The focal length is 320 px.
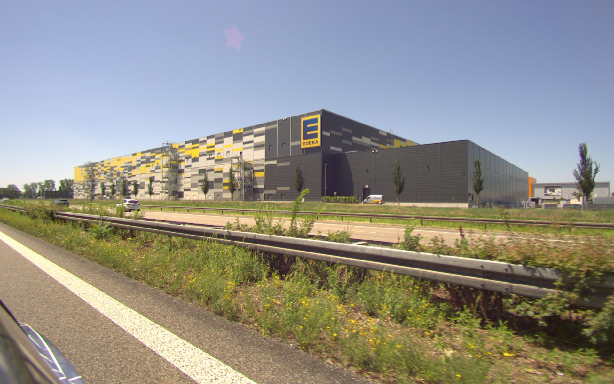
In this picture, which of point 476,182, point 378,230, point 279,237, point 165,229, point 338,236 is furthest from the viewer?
point 476,182

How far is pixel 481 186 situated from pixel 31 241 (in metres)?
57.6

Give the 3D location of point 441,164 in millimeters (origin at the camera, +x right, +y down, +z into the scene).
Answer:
(34791, -6408, 79581)

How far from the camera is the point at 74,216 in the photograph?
13762 mm

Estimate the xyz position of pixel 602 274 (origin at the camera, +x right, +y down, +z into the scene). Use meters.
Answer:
(2.57, 0.70, 2.73)

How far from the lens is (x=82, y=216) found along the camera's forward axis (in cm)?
1313

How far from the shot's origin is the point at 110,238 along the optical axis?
10.8 metres

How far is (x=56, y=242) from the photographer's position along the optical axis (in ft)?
33.8

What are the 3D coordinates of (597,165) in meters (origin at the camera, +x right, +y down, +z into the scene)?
(40.95, -3.37, 44.18)

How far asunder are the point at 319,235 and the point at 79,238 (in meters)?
9.09

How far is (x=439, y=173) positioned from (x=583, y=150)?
3515 centimetres

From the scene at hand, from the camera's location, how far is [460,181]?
76.3 metres

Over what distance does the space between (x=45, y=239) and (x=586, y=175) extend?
58908 millimetres

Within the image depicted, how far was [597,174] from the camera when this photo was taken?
44.2m

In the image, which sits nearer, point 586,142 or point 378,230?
point 378,230

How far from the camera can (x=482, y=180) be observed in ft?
175

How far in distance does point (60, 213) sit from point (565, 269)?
1905 centimetres

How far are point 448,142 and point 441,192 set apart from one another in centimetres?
1208

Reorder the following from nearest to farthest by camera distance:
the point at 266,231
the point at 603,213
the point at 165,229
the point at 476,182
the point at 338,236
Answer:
the point at 165,229, the point at 338,236, the point at 266,231, the point at 603,213, the point at 476,182

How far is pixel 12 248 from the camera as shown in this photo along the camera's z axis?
978 cm

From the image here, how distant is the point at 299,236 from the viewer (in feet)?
43.5

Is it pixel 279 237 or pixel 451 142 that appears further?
pixel 451 142

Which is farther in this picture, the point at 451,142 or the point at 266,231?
the point at 451,142
